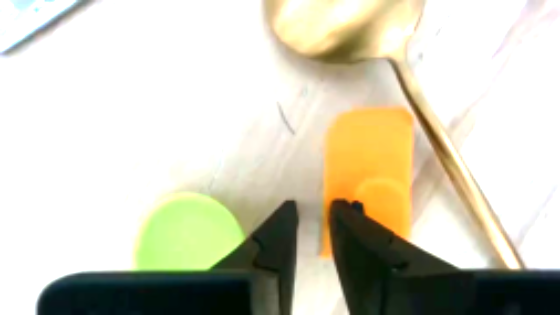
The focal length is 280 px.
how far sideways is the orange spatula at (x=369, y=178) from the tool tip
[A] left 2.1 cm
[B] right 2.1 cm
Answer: B
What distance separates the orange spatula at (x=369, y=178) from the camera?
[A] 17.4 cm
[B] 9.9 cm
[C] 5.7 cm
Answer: B
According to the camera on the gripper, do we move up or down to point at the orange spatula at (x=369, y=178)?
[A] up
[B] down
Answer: A
